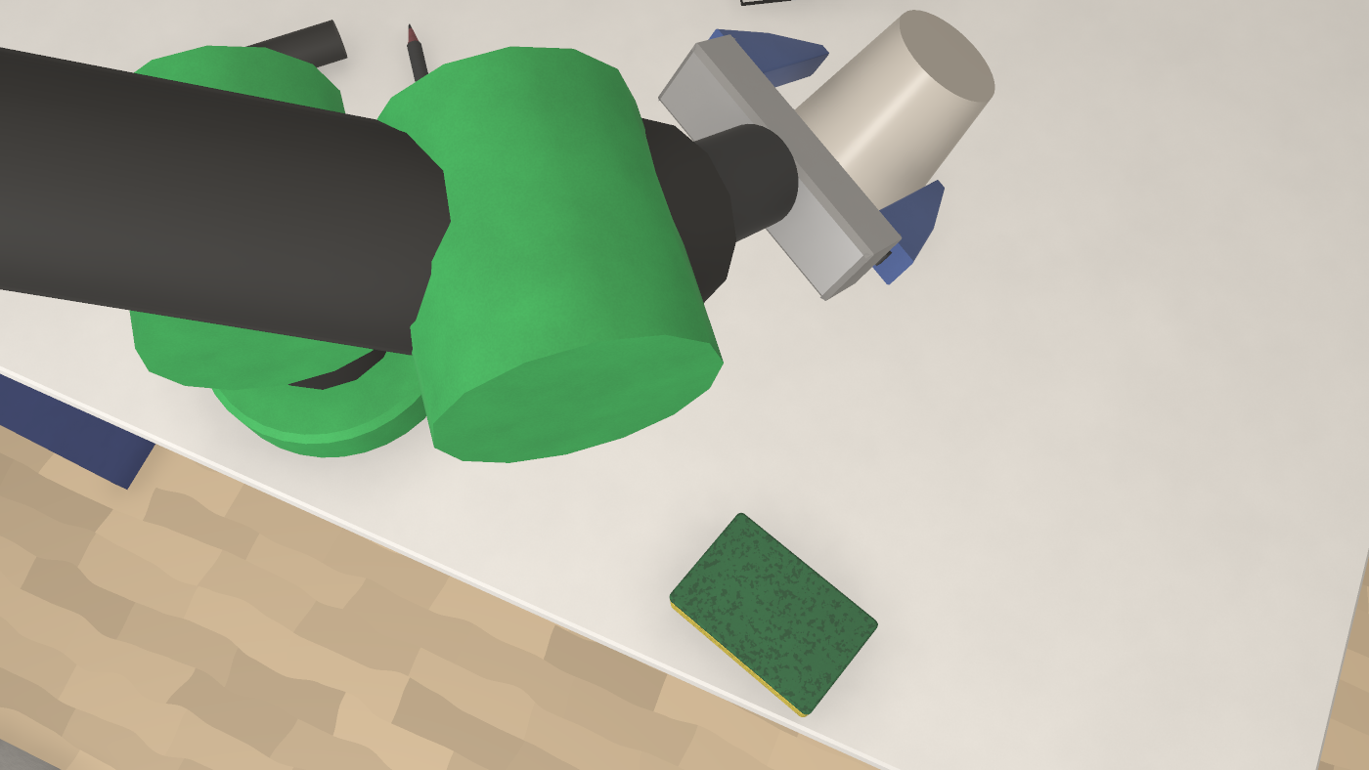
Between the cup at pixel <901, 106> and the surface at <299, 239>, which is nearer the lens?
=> The surface at <299, 239>
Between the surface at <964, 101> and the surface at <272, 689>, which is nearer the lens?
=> The surface at <964, 101>
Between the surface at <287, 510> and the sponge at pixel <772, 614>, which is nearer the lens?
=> The sponge at pixel <772, 614>
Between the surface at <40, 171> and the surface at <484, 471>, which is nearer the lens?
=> The surface at <40, 171>
